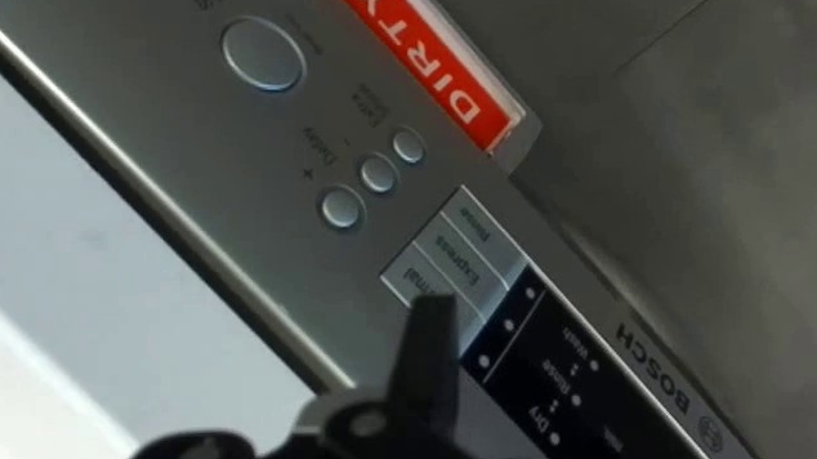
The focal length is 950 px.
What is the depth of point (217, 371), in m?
0.192
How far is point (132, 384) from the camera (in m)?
0.177
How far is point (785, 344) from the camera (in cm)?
107.8
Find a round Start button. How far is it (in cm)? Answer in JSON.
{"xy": [263, 53], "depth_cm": 23.7}
